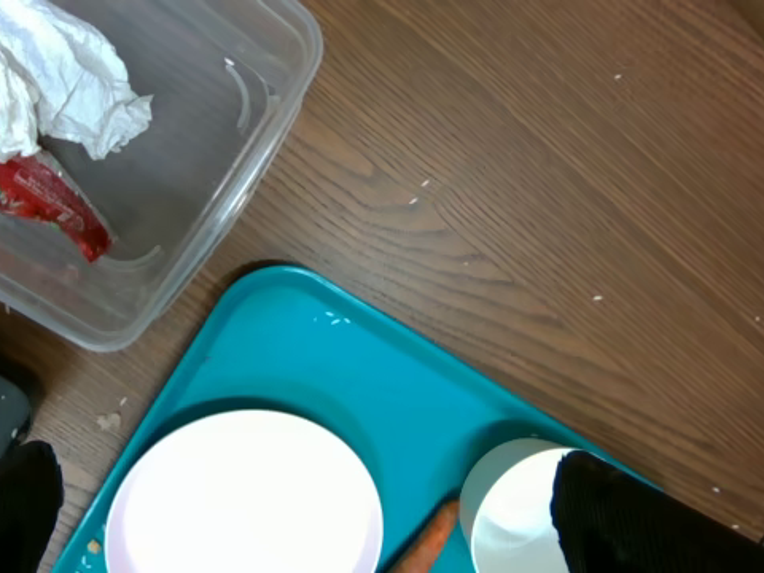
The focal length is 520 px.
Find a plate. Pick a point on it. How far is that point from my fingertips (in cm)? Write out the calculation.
Where the fingertips would meet: at (303, 470), depth ≈ 9.5 cm
Plate: at (249, 494), depth ≈ 36.1 cm
Ahead = object depth − fingertip depth = 36.1 − 9.5 = 26.6 cm
Right of the fingertips ≈ -4.1 cm
Down from the fingertips ≈ 11.1 cm
Distance = √(ahead² + right² + down²) = √(26.6² + (-4.1)² + 11.1²) = 29.1 cm
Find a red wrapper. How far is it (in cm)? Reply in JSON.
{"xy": [23, 185], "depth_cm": 28.7}
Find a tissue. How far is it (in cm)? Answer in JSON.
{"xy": [29, 66], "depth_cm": 27.2}
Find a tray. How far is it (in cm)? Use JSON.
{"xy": [298, 352], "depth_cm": 35.8}
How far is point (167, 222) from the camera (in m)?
0.333
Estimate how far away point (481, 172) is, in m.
0.364
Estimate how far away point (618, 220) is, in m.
0.384
